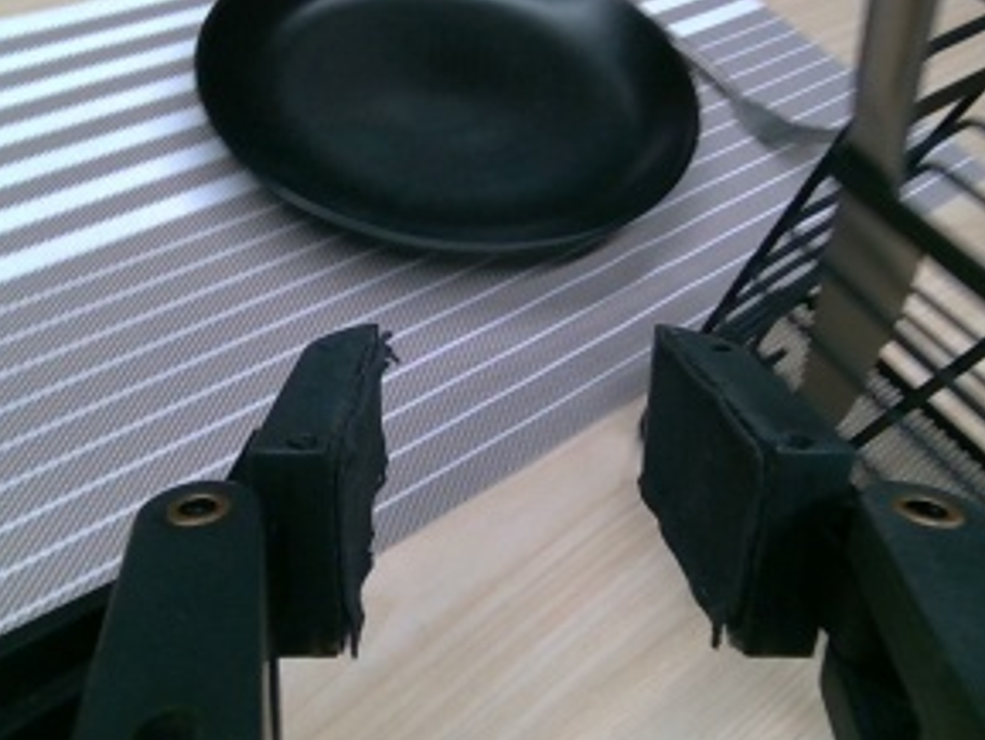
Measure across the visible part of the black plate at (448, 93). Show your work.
True size ≈ 20.1 cm
Opposite edges: (202, 97), (693, 97)
Size in pixels = 693 - 202 = 491 px
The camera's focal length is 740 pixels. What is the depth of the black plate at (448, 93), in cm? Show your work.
Distance from the camera = focal length * true size / size in pixels = 740 * 20.1 / 491 = 30.3 cm
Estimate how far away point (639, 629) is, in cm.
21.3
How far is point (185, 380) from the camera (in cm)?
24.0
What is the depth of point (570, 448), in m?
0.243
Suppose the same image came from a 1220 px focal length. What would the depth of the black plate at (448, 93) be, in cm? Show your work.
Distance from the camera = focal length * true size / size in pixels = 1220 * 20.1 / 491 = 49.9 cm
